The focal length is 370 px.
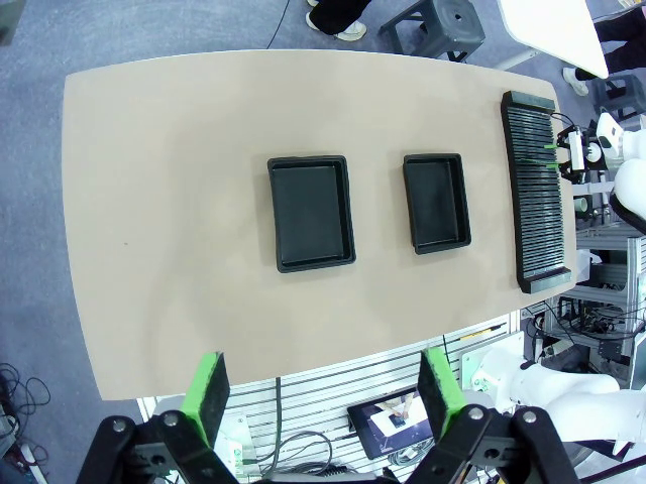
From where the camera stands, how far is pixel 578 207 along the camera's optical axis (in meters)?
1.928

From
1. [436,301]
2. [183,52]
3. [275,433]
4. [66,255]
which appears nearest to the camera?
[436,301]

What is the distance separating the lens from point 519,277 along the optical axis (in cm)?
78.2

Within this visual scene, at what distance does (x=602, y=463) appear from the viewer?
1.514 meters

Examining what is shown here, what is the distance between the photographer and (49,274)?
1.211 m

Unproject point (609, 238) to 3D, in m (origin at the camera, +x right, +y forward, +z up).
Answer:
(1.564, 1.552, 0.041)

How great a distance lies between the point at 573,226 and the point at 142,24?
1.814 metres

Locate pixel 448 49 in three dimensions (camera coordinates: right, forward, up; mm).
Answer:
(544, 1358, 854)

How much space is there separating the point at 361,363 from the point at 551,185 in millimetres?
658

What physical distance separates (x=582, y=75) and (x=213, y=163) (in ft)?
9.177

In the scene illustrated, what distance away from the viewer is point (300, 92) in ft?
2.033

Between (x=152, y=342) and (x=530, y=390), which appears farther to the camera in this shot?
(x=530, y=390)

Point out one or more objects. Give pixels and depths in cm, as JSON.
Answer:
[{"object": "long black ribbed rack", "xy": [537, 193], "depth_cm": 77.7}]

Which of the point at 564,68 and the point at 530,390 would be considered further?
the point at 564,68

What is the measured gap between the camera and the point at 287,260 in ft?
2.050

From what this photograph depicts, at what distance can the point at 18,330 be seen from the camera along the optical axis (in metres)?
1.163

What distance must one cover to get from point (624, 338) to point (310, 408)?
160.3cm

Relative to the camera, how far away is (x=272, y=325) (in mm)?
623
